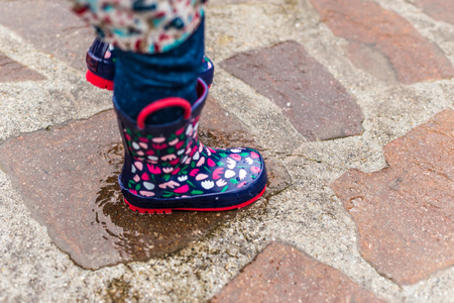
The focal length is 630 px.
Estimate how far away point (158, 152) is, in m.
0.688
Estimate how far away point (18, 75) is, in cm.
92.5
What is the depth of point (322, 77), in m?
0.975
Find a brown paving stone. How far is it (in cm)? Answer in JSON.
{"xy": [300, 90], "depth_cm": 95.1}
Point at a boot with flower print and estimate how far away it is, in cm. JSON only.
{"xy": [185, 164], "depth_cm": 74.0}
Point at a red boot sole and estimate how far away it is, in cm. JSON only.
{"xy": [190, 208], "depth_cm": 77.2}
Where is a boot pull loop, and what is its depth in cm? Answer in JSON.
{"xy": [160, 106], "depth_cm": 64.7}
